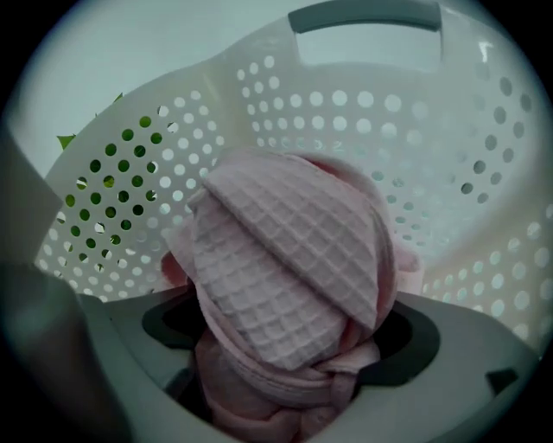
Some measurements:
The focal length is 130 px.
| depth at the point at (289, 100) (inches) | 11.6 |
